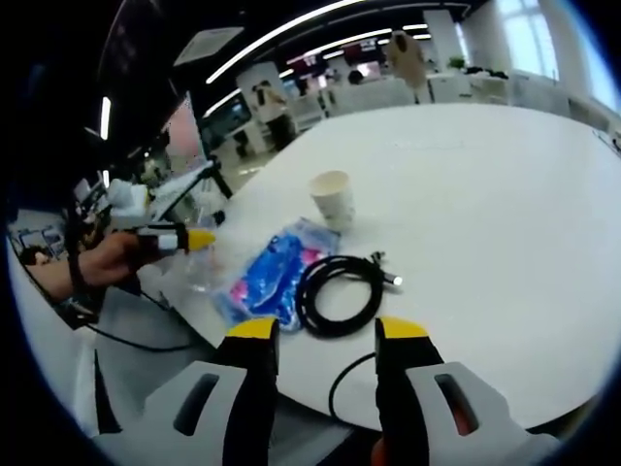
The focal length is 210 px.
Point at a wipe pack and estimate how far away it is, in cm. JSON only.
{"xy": [267, 277], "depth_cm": 27.1}
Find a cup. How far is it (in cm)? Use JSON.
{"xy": [332, 198], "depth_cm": 28.0}
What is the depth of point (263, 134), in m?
3.663
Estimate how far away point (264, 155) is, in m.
3.689
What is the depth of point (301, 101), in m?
2.652
